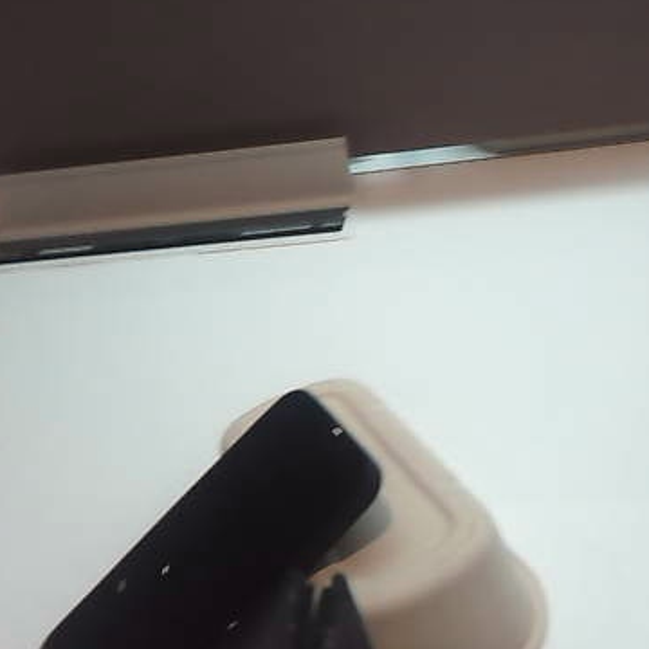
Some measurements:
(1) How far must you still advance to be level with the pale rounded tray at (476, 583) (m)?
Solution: ~0.147 metres
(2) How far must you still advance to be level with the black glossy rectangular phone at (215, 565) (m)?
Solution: ~0.152 metres
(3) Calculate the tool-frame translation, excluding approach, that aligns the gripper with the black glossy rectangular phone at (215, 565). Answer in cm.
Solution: 6.4 centimetres left / 17.5 centimetres down
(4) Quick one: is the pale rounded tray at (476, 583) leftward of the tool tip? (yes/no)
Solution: no
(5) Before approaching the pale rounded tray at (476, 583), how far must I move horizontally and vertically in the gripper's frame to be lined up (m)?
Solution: 0.037 metres right / 0.177 metres down
